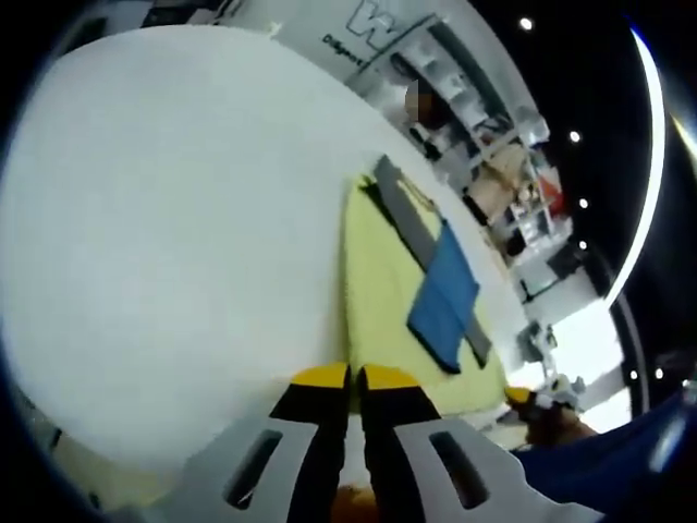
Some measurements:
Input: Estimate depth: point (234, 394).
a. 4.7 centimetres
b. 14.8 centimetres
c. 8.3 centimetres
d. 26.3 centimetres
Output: c
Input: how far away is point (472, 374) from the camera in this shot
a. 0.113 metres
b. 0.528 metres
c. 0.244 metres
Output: c
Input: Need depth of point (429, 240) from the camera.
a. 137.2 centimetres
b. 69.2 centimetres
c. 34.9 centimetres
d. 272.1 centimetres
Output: c
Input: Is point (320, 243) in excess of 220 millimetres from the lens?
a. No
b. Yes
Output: a
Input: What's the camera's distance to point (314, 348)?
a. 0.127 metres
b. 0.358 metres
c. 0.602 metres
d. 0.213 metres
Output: a
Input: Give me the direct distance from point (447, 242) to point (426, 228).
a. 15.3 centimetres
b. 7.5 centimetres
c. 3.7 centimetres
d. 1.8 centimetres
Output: b
